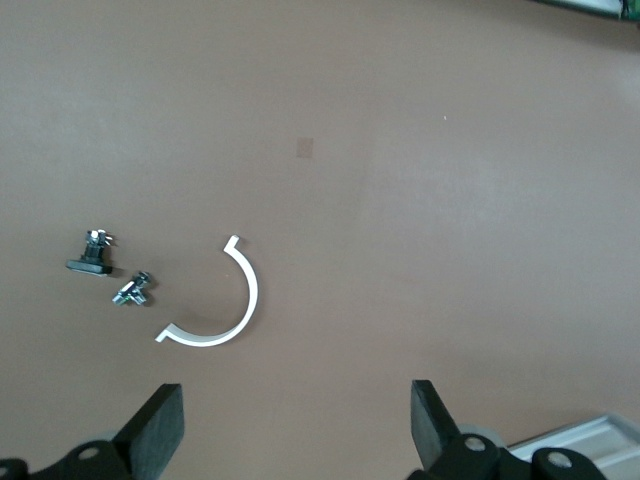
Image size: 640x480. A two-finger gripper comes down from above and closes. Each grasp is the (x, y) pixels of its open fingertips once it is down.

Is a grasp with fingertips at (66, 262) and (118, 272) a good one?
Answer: Yes

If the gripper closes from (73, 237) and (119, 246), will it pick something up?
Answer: Yes

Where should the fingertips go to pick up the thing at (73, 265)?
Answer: [[70, 253], [117, 267]]

